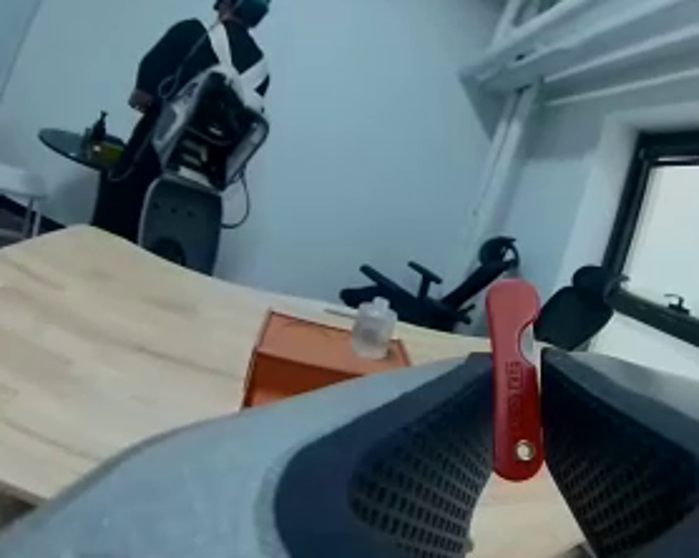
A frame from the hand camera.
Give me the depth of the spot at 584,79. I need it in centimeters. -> Looks like 161.3 cm.
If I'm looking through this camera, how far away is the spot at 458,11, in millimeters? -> 2172 mm from the camera.
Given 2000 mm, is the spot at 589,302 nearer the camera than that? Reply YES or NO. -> YES
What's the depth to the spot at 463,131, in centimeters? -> The depth is 242.3 cm.
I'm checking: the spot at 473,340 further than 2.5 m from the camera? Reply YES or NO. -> NO
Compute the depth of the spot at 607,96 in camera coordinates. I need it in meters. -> Depth: 1.450 m.
